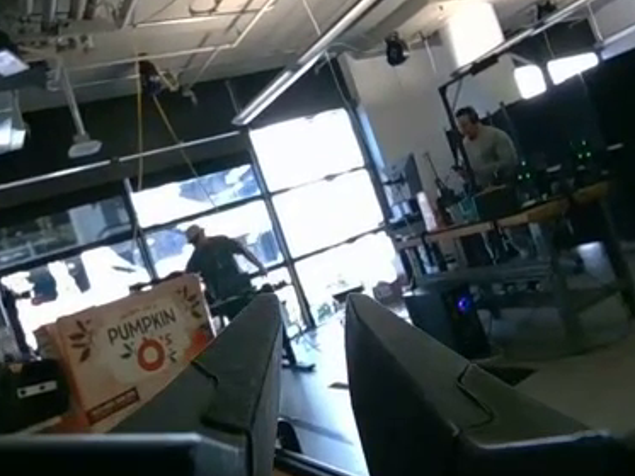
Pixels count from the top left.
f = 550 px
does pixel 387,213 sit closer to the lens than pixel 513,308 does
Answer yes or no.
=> no
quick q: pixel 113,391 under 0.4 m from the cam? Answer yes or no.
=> no
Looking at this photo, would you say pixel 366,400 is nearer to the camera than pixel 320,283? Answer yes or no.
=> yes
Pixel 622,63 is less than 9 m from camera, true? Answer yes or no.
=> yes
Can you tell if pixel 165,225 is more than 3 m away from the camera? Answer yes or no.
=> yes
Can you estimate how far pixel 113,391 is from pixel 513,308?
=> Approximately 4.01 m.
